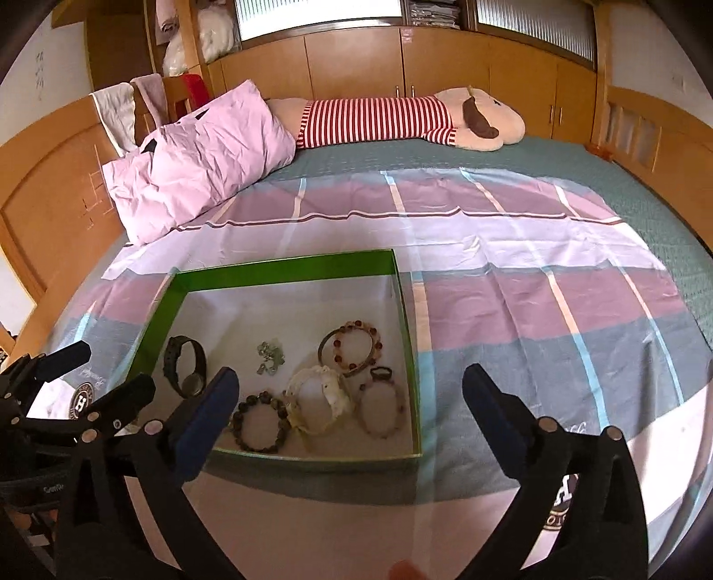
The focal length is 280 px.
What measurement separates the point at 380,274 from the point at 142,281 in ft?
1.53

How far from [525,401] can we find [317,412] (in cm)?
20.5

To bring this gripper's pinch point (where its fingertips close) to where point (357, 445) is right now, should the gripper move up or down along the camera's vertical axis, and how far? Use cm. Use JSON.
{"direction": "down", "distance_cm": 9.9}

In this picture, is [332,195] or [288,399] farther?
[332,195]

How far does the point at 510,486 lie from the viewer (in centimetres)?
16.3

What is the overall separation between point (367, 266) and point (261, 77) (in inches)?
43.97

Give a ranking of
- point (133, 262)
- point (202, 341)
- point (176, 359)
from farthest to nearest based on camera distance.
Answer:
point (133, 262) > point (202, 341) > point (176, 359)

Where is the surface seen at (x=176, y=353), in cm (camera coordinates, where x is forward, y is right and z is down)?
(22.8, -17.5, 6.2)

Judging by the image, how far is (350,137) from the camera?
0.83m

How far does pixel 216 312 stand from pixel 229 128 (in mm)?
557

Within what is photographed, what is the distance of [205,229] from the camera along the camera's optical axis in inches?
20.56

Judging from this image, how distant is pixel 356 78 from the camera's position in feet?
2.88

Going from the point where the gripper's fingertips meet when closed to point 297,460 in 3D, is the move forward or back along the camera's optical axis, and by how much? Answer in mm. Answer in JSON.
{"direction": "forward", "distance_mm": 19}

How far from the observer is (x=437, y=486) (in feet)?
0.59

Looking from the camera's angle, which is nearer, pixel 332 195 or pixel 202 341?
pixel 202 341

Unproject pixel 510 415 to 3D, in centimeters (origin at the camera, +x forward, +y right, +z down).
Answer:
(7.1, 5.1, 4.0)

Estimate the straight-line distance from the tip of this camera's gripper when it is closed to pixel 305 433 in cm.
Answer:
14.2

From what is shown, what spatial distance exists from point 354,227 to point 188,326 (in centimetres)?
30.3

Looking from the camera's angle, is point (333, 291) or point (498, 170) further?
point (498, 170)

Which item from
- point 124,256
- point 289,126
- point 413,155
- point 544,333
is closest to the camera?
point 544,333

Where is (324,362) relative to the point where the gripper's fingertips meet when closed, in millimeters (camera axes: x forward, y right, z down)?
(151, -30, 38)

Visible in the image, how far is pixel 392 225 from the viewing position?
451 mm

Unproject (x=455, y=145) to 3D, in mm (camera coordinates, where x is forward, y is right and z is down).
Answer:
(747, 330, -465)

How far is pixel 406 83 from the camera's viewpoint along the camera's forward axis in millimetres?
878

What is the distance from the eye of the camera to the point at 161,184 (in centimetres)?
52.8

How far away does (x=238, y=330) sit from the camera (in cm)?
32.1

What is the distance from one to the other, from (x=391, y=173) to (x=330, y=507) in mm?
640
